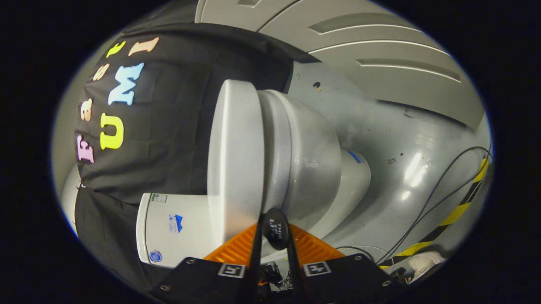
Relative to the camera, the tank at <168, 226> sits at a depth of 34.7 cm.
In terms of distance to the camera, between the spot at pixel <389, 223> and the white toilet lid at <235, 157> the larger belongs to the spot at pixel <389, 223>.
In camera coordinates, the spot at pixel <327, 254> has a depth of 7.4 cm.
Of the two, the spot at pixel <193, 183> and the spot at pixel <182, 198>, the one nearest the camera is the spot at pixel <182, 198>.
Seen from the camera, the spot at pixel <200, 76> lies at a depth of 83.8 cm.
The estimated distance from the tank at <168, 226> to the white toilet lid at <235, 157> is 46.2 cm.
